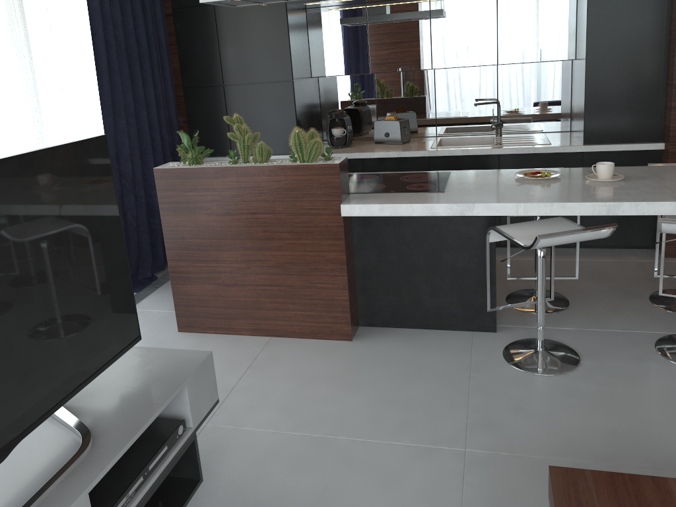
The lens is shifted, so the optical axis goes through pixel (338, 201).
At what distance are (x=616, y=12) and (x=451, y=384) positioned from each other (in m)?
2.66

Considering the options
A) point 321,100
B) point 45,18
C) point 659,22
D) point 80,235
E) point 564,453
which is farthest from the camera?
point 321,100

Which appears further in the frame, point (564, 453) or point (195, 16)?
point (195, 16)

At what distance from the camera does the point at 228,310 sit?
325cm

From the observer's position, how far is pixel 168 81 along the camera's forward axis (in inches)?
178

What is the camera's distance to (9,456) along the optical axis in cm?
155

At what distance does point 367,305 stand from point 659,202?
5.00 feet

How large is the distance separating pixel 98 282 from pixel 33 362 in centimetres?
31

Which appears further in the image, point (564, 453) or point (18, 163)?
point (564, 453)

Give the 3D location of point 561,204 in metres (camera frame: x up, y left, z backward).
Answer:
(-0.02, -1.01, -2.63)

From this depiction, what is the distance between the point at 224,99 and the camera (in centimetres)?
457

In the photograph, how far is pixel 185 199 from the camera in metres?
3.13

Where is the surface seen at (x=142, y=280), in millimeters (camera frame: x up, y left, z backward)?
(-567, 1409, -4199)

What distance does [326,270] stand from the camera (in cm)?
304

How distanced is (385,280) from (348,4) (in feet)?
8.11

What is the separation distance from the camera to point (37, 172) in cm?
154

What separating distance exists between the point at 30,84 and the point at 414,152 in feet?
8.23

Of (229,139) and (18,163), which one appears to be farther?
(229,139)

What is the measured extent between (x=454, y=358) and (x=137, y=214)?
8.16 ft

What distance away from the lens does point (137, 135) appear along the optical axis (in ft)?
13.5

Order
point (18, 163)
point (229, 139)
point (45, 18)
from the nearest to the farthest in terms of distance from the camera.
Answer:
point (18, 163), point (45, 18), point (229, 139)

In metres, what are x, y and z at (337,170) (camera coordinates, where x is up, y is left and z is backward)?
(0.15, 0.00, -2.88)

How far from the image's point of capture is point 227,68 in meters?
4.50
